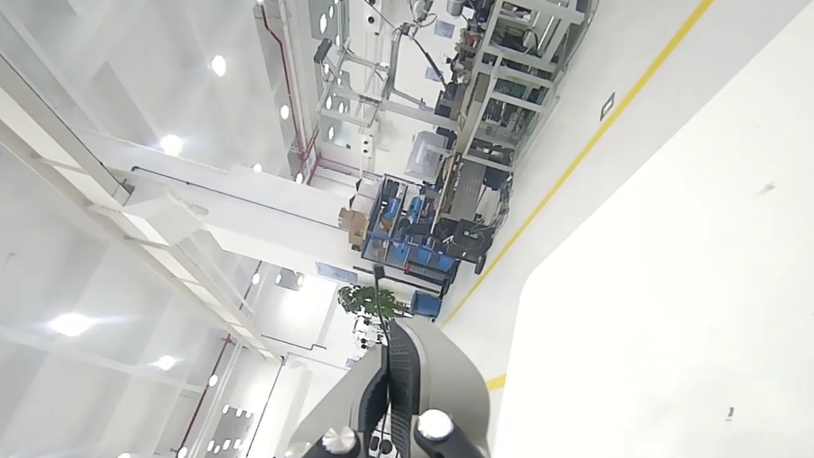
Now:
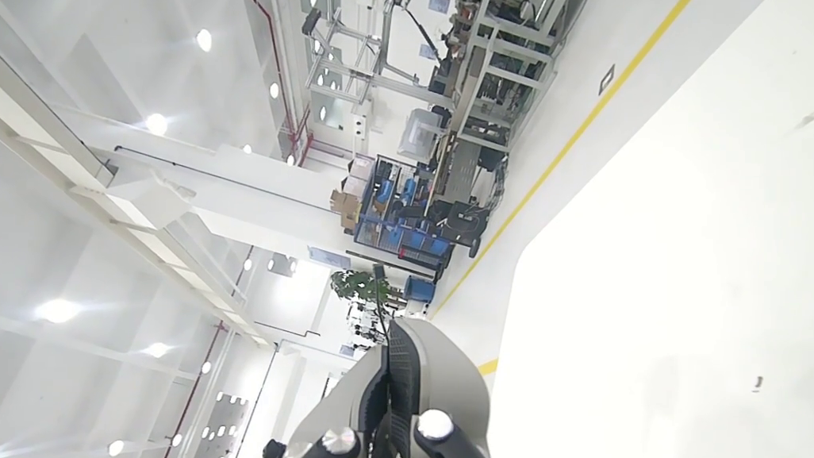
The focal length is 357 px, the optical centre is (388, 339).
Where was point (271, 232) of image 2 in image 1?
[280, 248]
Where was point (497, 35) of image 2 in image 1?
[501, 62]
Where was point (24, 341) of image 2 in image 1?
[37, 354]
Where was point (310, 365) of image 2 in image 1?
[316, 378]
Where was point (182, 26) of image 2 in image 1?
[198, 53]
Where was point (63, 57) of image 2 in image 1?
[85, 83]
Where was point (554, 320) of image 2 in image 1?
[561, 346]
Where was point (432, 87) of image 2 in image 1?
[438, 110]
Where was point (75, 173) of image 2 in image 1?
[93, 192]
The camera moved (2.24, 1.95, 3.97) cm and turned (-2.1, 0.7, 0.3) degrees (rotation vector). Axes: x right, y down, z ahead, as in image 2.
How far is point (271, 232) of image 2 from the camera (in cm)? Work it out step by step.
In image 1: (280, 248)
Lens distortion: small
With the camera's turn undone = (280, 248) rotated by (2.1, -0.7, -0.3) degrees = (274, 234)
Disparity in x = 274 - 271 = 3 px, too small to triangulate
Estimated depth ≈ 535.0 cm
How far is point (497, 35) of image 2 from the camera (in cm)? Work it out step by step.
In image 1: (501, 62)
Lens distortion: small
With the camera's turn undone = (501, 62) rotated by (2.1, -0.7, -0.3) degrees = (498, 41)
Disparity in y = 41 - 35 = 6 px, too small to triangulate
Estimated depth ≈ 341.3 cm
